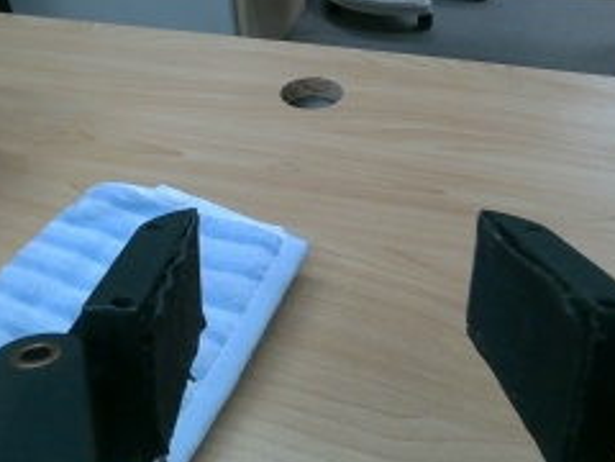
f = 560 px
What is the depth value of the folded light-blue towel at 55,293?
10.3in
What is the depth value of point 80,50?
19.8in
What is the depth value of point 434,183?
13.7in
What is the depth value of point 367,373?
9.9in
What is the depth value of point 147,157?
14.8in
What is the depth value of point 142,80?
17.9in
